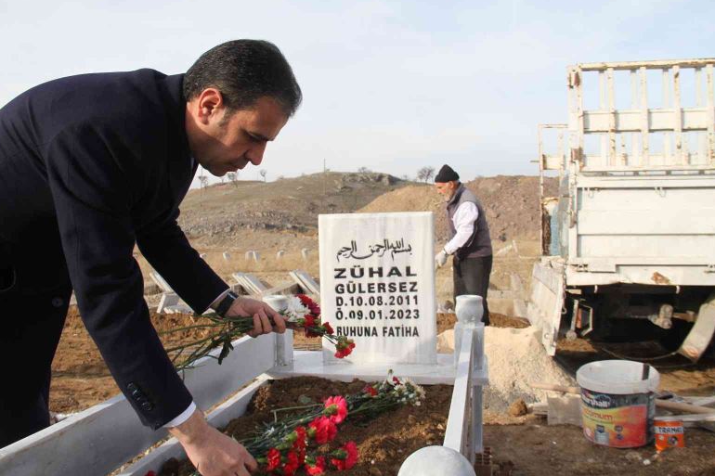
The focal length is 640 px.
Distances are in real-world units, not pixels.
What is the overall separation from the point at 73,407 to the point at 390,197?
27756 millimetres

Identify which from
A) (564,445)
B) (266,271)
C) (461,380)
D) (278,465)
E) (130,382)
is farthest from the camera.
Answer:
(266,271)

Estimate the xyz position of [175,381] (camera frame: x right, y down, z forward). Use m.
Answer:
(-0.44, 0.35, 1.56)

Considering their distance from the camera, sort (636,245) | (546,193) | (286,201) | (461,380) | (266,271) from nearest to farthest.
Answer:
(461,380), (636,245), (266,271), (546,193), (286,201)

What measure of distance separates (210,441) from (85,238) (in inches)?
22.6

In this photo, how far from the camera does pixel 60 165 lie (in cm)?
152

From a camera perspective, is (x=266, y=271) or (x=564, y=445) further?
(x=266, y=271)

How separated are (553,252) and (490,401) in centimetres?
339

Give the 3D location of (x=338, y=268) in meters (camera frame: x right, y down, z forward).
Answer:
(-0.10, 0.16, 3.42)

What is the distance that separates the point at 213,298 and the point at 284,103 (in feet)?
3.23

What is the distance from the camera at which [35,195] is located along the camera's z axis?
174cm

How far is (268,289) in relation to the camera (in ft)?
33.8

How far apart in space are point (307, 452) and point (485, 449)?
5.90 ft

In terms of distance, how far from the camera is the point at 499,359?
615 centimetres

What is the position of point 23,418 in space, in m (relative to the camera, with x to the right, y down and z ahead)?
(-1.10, 0.60, 2.12)

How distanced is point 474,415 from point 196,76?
242 cm

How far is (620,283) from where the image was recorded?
6.11m

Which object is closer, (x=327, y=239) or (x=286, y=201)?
(x=327, y=239)

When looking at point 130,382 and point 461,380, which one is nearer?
point 130,382

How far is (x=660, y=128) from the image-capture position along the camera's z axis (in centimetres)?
650

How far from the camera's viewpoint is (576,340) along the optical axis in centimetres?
805

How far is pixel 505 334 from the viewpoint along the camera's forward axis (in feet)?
21.6

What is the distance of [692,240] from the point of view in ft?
19.6
